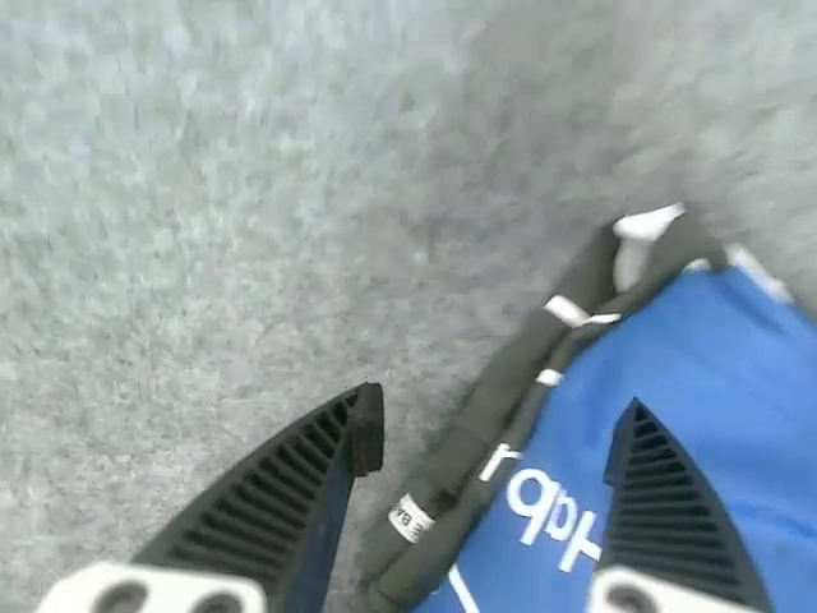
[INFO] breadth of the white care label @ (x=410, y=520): 1 cm
